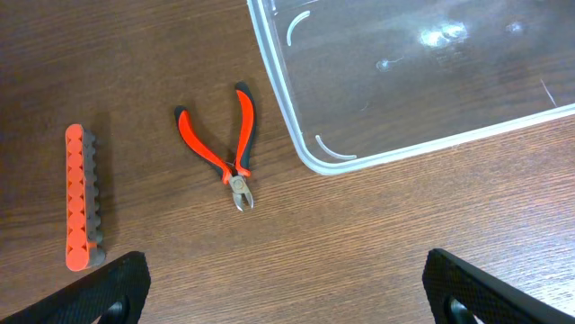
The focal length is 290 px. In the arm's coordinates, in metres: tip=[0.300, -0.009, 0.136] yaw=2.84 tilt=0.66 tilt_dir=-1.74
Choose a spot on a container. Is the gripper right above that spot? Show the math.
Container: at (406, 77)
Going straight down, the gripper lands at: (304, 240)
Gap right in the picture ≈ 0.090 m
Gap up in the picture ≈ 0.140 m
Picture right, in the arm's axes = (cos(yaw), sin(yaw)) = (cos(2.84), sin(2.84)) = (-0.955, 0.297)
Picture up, in the arm's axes = (-sin(yaw), cos(yaw)) = (-0.297, -0.955)
Move = gap right * picture right + gap up * picture up = 0.090 * (-0.955, 0.297) + 0.140 * (-0.297, -0.955) = (-0.128, -0.107) m
Target = tip + move = (0.300, -0.009) + (-0.128, -0.107) = (0.172, -0.116) m
Length of the move = sqrt((-0.128)^2 + (-0.107)^2) = 0.167 m
Lined up (within 0.02 m)? 0.167 >= 0.02, so no
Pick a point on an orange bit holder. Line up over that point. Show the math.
Orange bit holder: at (84, 253)
Going straight down, the gripper lands at: (304, 240)
Gap right in the picture ≈ -0.171 m
Gap up in the picture ≈ -0.012 m
Picture right, in the arm's axes = (cos(yaw), sin(yaw)) = (cos(2.84), sin(2.84)) = (-0.955, 0.297)
Picture up, in the arm's axes = (-sin(yaw), cos(yaw)) = (-0.297, -0.955)
Move = gap right * picture right + gap up * picture up = -0.171 * (-0.955, 0.297) + (-0.012) * (-0.297, -0.955) = (0.167, -0.039) m
Target = tip + move = (0.300, -0.009) + (0.167, -0.039) = (0.467, -0.048) m
Length of the move = sqrt(0.167^2 + (-0.039)^2) = 0.171 m
Already lined up (within 0.02 m)? 0.171 >= 0.02, so no
